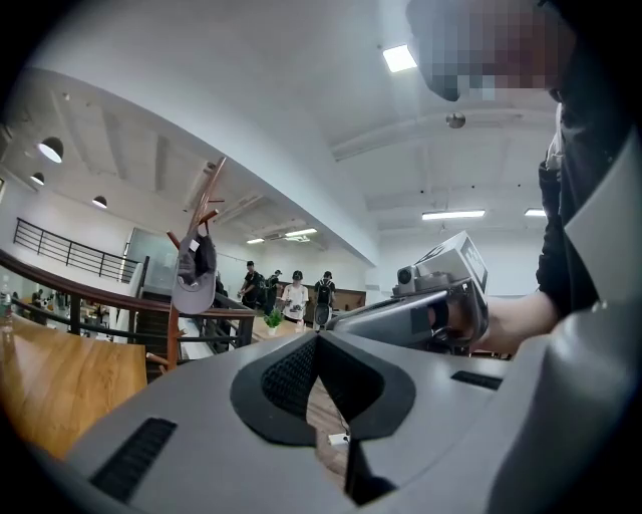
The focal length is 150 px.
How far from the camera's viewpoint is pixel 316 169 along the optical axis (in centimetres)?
193.7

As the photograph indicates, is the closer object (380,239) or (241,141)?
(241,141)

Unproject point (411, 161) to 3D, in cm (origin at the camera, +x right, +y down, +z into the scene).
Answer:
(156.3, -163.7, 210.4)

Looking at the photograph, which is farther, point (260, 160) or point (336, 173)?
point (336, 173)

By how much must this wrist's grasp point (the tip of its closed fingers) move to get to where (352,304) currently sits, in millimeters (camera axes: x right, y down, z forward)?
(957, 1361, 4219)

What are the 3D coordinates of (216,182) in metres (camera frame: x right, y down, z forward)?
(-0.405, -0.292, 0.490)

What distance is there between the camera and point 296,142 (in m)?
1.625

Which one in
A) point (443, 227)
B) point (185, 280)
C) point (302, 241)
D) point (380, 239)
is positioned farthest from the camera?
point (302, 241)

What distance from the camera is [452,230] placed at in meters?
3.116

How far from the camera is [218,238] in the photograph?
478.3cm

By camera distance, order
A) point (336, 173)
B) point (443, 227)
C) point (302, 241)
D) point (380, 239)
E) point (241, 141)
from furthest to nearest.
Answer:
1. point (302, 241)
2. point (380, 239)
3. point (443, 227)
4. point (336, 173)
5. point (241, 141)

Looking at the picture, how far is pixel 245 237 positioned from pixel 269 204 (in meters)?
2.166

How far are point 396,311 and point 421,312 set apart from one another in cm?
2.6

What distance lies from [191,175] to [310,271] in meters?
4.432

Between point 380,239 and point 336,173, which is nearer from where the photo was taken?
point 336,173

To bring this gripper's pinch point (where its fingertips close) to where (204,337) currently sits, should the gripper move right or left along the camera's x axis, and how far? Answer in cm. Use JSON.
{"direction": "left", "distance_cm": 84.4}

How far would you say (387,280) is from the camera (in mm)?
3830

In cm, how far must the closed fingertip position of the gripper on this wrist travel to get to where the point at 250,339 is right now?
139.4

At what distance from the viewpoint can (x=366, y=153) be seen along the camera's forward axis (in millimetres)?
2145

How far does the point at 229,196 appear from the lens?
11.951 ft

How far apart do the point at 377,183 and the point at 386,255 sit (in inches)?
78.86

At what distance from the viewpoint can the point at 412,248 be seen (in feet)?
11.949

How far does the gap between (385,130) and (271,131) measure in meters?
1.511

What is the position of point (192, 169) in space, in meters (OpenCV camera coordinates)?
(-2.836, -1.953, 2.492)

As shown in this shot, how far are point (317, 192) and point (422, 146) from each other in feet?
6.012

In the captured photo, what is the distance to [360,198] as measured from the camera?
3.119m

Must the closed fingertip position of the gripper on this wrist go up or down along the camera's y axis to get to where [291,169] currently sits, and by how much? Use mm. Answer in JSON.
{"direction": "up", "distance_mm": 1045}
